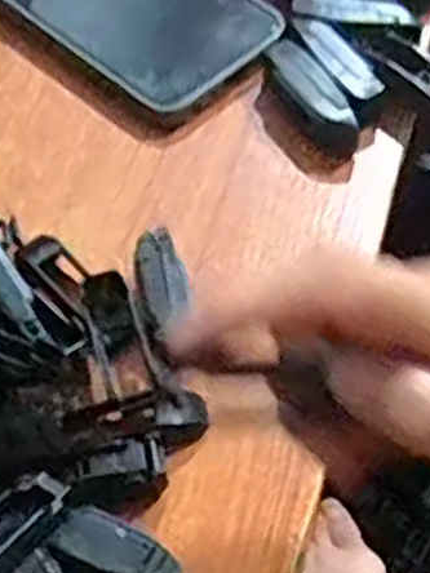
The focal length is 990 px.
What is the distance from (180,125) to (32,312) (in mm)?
112

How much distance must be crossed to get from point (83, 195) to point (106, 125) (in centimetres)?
3.6

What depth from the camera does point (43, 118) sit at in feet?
1.39

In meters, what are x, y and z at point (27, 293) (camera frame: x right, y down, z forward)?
(-0.065, 0.003, 0.349)

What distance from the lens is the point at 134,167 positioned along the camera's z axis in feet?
1.32

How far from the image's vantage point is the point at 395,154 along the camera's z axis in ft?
1.31

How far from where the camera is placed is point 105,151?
41.0 centimetres

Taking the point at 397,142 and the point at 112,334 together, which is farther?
the point at 397,142

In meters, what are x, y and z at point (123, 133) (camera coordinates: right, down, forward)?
(-0.037, -0.061, 0.413)

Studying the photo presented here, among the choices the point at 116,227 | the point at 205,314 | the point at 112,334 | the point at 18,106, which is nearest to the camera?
the point at 205,314

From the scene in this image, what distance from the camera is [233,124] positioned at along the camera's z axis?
414 millimetres

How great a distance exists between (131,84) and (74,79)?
0.03m

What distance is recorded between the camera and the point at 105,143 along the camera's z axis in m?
0.41

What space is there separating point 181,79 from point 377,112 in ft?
0.27

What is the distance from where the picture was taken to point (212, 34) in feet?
1.42

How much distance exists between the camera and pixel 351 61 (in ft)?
1.35

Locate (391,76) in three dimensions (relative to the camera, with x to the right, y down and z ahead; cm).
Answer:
(7.2, -8.4, 40.8)

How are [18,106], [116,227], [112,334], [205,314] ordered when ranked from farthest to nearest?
1. [18,106]
2. [116,227]
3. [112,334]
4. [205,314]

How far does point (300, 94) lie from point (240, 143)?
31 mm

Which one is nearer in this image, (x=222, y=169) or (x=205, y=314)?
(x=205, y=314)

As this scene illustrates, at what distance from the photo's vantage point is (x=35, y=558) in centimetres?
29.1

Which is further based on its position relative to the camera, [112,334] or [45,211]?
[45,211]
